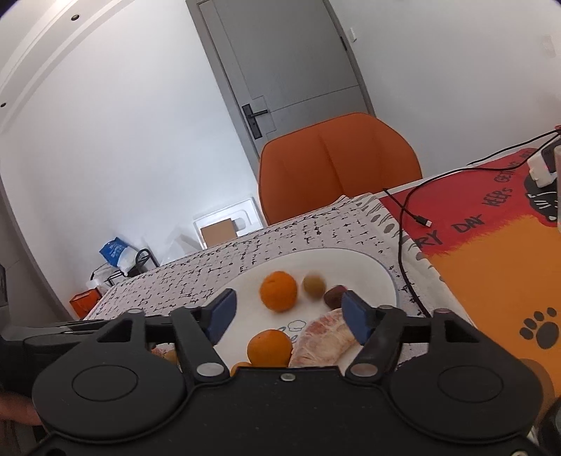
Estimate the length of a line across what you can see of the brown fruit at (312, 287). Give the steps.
Actual span ≈ 2.3 cm
Endpoints: (307, 293), (322, 278)
Span in the image = √((322 - 307)² + (293 - 278)²) = 21 px
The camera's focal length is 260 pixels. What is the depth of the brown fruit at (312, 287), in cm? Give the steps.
Depth = focal length · actual span / span in the image = 260 · 2.3 / 21 = 28.5 cm
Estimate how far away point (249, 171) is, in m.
1.674
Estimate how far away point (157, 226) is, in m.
1.800
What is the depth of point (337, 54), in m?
1.383
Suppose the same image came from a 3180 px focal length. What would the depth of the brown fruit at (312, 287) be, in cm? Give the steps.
Depth = focal length · actual span / span in the image = 3180 · 2.3 / 21 = 348.3 cm
